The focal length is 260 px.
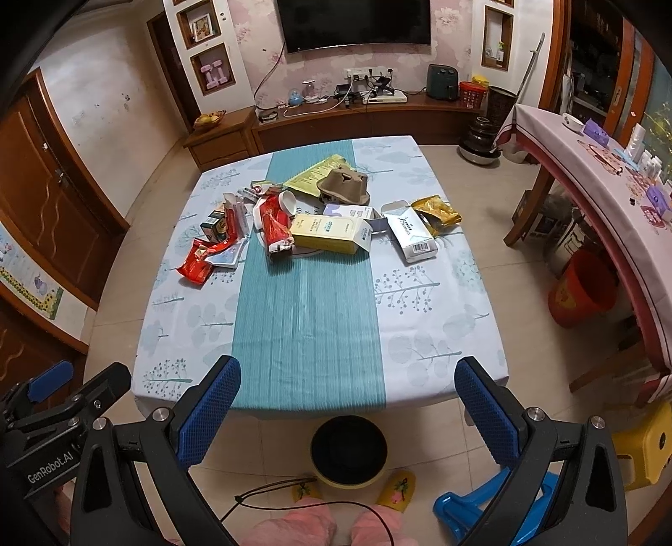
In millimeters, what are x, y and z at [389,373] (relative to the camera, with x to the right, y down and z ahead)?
(64, 129, 360)

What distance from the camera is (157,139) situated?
91.01 inches

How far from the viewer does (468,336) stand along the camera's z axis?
377mm

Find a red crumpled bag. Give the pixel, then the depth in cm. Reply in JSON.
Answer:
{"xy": [275, 227], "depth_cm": 46.8}

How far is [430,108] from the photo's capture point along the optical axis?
169.5cm

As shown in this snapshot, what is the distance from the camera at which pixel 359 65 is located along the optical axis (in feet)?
5.67

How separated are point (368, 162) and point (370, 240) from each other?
0.963ft

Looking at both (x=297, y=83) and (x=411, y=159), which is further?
(x=297, y=83)

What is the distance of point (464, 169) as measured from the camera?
1821mm

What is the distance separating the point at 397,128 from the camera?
1.85m

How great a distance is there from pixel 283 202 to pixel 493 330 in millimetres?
474

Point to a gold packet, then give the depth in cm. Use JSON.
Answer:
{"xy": [437, 212], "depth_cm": 50.3}

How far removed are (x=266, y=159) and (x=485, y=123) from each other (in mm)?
1994

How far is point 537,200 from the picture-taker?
3.391 feet

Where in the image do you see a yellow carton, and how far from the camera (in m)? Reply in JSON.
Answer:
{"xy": [328, 233], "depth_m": 0.468}

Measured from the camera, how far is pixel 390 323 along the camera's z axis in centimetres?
40.4

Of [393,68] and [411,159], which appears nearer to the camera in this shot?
[411,159]

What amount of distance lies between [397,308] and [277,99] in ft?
7.85

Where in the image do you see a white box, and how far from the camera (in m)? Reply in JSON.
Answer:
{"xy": [412, 236], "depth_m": 0.480}

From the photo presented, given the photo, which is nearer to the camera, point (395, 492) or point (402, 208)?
point (402, 208)

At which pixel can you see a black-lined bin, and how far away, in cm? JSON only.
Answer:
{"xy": [349, 450], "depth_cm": 81.0}

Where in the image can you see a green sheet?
(315, 174)

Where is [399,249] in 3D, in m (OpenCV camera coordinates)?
(0.103, -0.067, 0.482)
